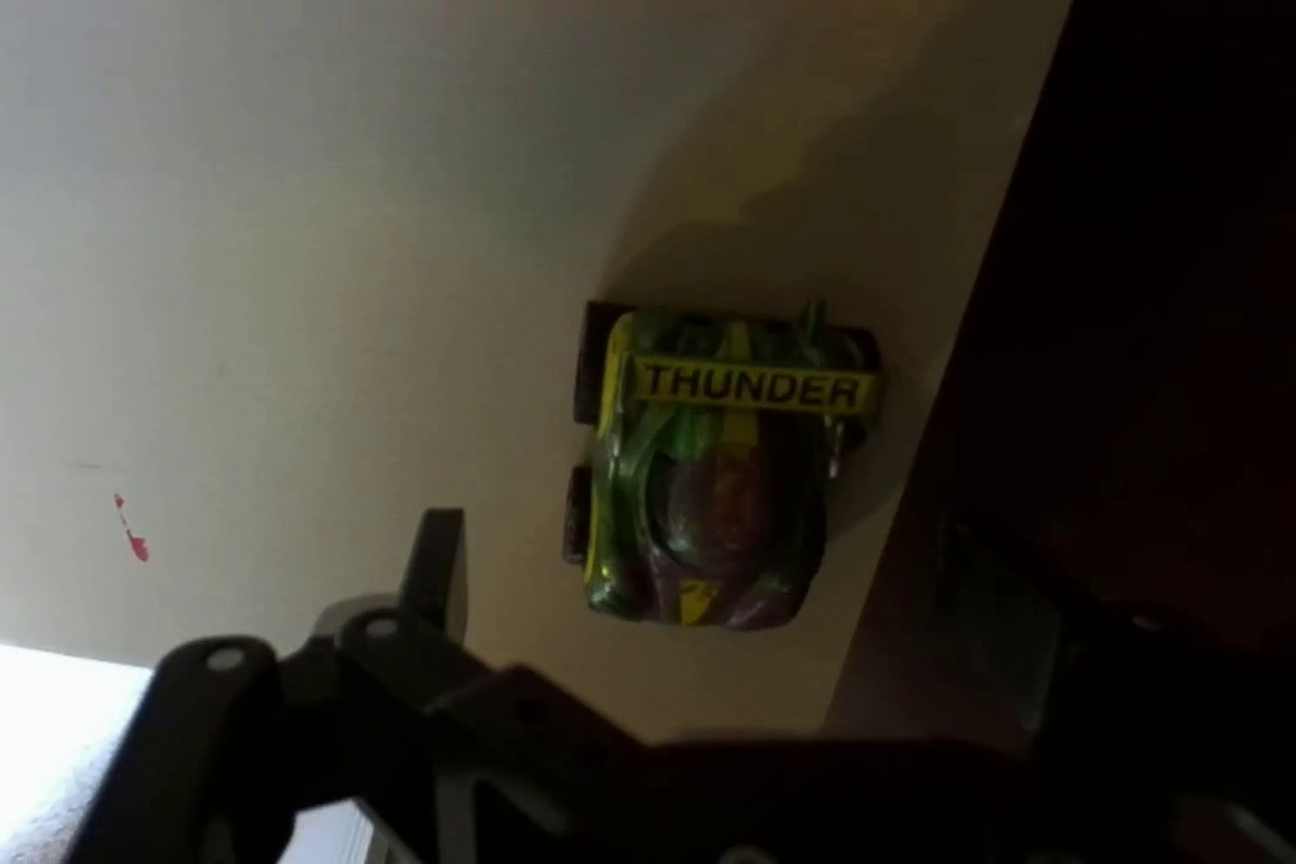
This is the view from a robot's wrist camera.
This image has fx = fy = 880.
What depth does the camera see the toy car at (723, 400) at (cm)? It's about 18.0 cm away.
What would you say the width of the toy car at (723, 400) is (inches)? Around 2.1 in across.
